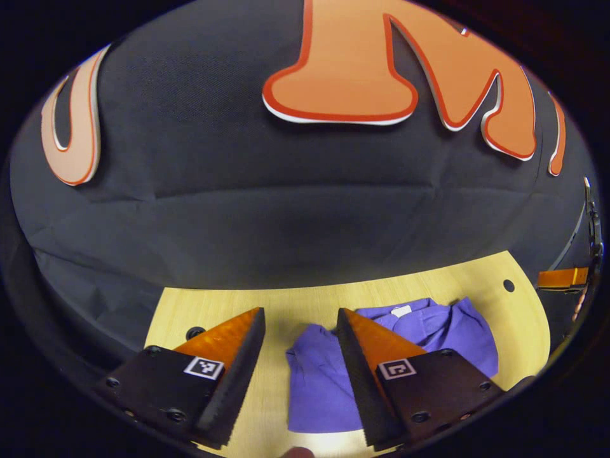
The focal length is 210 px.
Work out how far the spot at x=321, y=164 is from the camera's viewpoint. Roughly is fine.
0.20 meters.
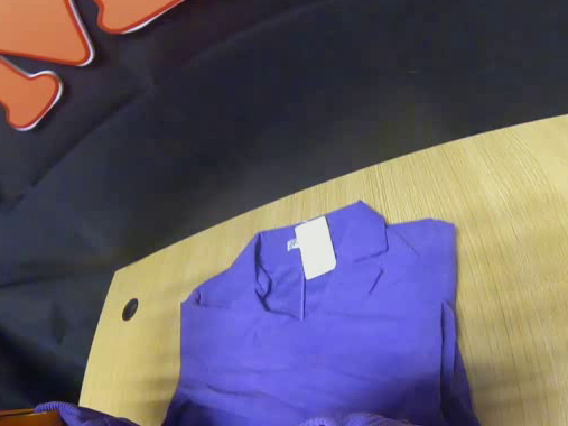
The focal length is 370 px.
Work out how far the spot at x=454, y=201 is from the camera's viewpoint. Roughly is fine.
0.42 meters.
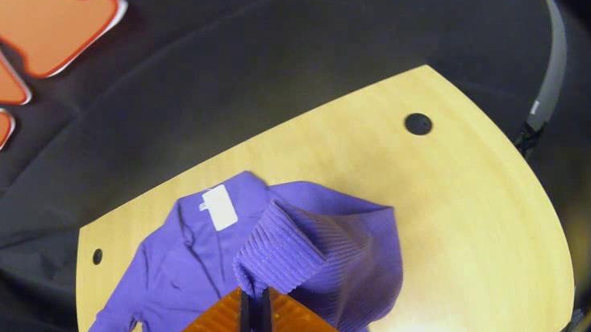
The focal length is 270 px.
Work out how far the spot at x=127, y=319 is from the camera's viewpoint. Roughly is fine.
0.36 meters.
